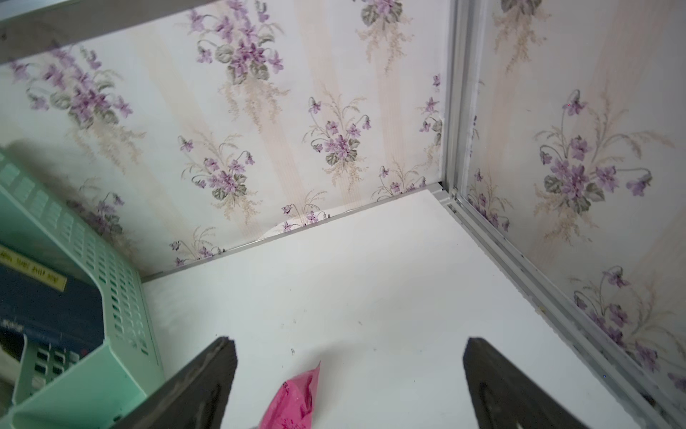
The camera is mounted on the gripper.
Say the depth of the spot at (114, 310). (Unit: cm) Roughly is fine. 31 cm
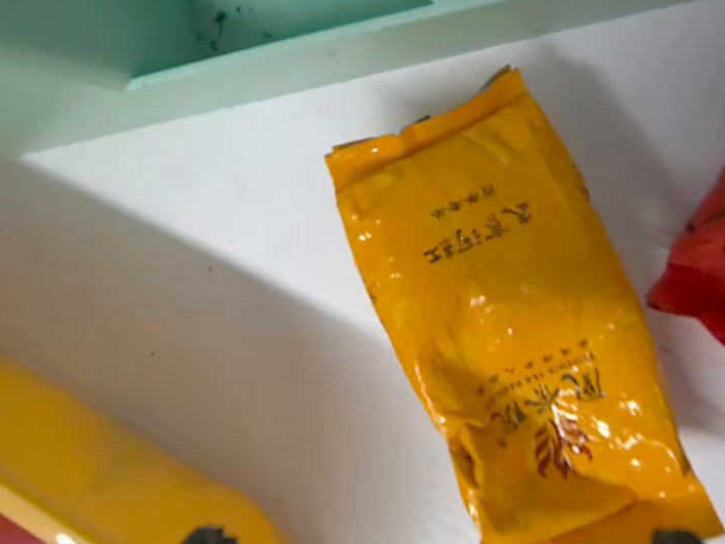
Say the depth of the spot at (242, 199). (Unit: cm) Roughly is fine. 21 cm
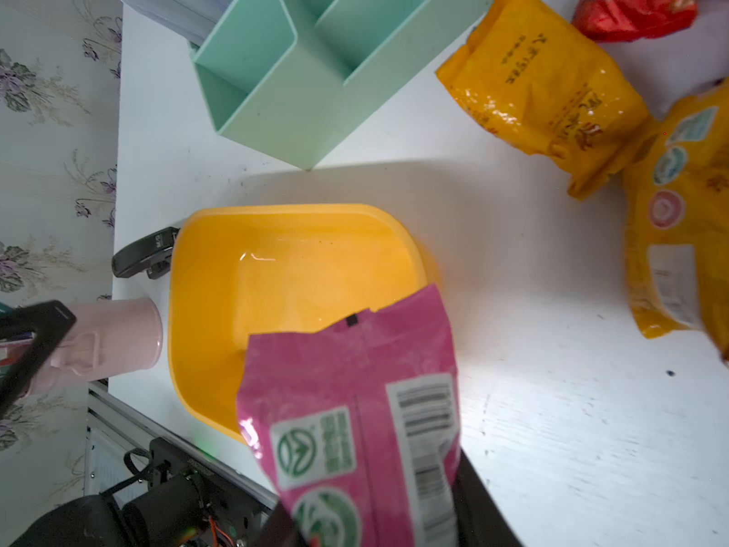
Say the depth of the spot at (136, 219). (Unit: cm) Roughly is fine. 43 cm
